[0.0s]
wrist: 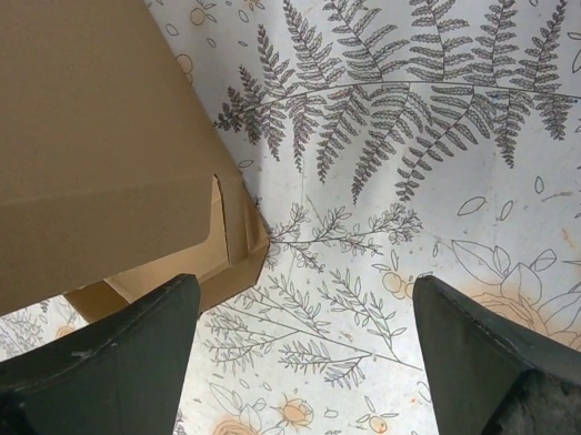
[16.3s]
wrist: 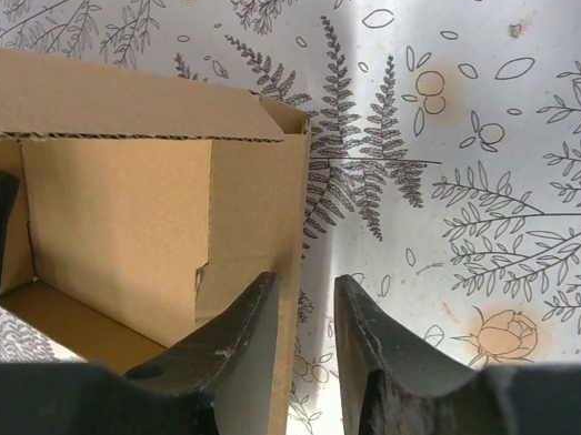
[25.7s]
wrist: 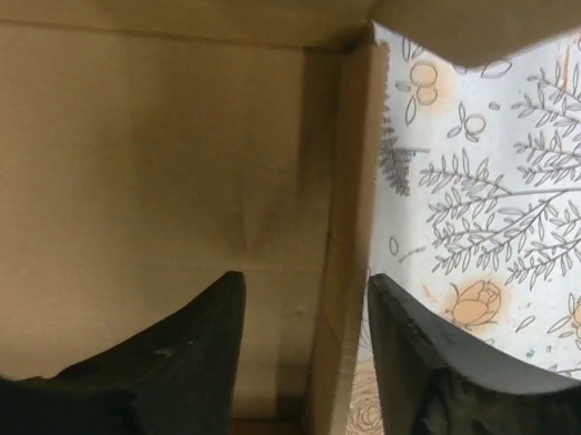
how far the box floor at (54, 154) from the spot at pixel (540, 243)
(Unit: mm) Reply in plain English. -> The distance is about 166 millimeters.
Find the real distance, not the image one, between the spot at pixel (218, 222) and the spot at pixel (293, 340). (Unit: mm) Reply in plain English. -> The distance is about 49 millimeters.
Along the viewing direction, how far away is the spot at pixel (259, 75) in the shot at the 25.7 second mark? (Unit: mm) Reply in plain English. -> About 150 millimeters from the camera.
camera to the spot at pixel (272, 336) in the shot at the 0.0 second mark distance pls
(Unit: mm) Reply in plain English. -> About 257 millimeters.
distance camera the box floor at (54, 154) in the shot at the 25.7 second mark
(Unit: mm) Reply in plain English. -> 151 millimeters from the camera.
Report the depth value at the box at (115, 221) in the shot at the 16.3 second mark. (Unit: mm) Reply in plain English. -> Its depth is about 250 millimeters.
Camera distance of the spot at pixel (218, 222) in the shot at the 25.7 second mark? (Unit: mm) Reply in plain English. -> It's 159 millimeters away.
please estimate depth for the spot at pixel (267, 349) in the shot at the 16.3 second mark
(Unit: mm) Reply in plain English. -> About 122 millimeters from the camera.
